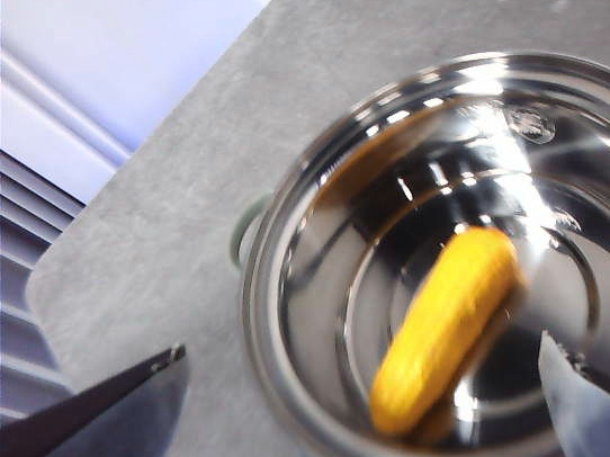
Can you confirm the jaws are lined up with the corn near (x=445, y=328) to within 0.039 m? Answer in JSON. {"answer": false}
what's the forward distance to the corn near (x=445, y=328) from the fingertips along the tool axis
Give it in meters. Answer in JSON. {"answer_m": 0.130}
